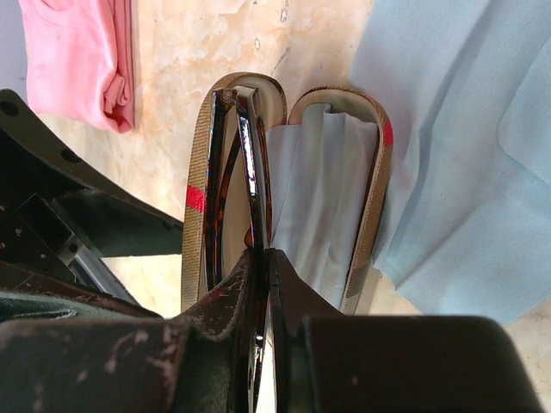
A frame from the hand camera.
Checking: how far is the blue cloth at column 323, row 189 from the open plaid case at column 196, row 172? 6.9 centimetres.
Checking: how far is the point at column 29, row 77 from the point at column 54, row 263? 35.0 centimetres.
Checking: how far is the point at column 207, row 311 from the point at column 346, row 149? 10.9 centimetres.
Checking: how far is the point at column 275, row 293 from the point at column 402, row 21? 12.9 centimetres.
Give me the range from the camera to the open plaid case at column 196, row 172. 13.5 centimetres.
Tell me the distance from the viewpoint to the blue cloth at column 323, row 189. 17.4 centimetres.
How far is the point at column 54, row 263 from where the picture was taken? 18.1 centimetres.
